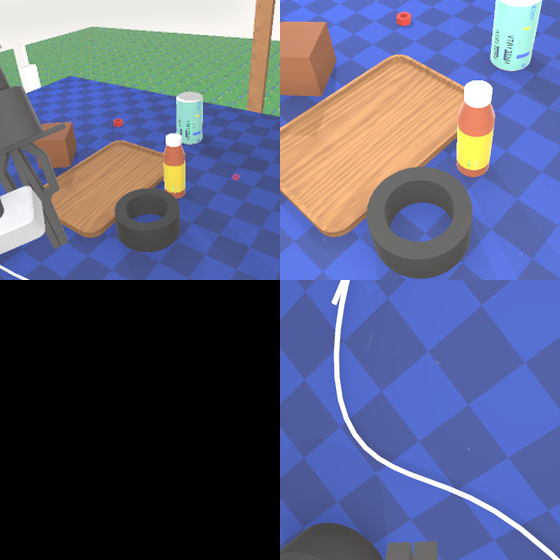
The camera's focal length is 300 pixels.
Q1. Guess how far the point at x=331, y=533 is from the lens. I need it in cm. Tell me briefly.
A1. The distance between the lens and the point at x=331, y=533 is 29.1 centimetres.

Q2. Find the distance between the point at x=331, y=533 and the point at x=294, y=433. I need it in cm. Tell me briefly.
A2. The distance separating the point at x=331, y=533 and the point at x=294, y=433 is roughly 10.2 centimetres.

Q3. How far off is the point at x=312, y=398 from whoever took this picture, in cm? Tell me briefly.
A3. In camera coordinates, the point at x=312, y=398 has a depth of 28.6 centimetres.

